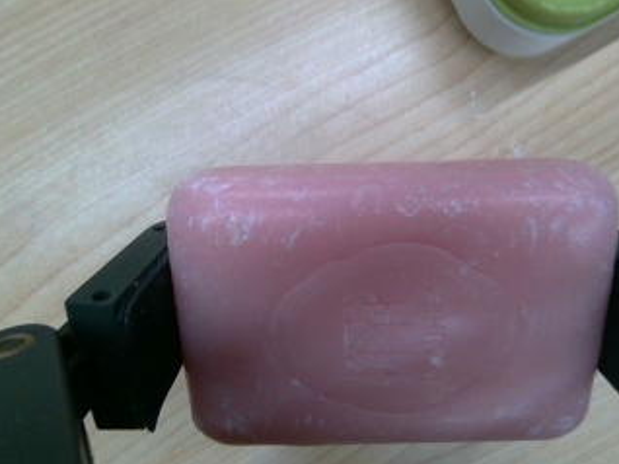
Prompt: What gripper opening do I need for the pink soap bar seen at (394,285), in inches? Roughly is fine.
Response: About 2 in.

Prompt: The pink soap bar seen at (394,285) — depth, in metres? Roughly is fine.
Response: Roughly 0.07 m from the viewpoint.

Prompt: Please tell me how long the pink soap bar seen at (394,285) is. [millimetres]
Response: That's around 76 mm.

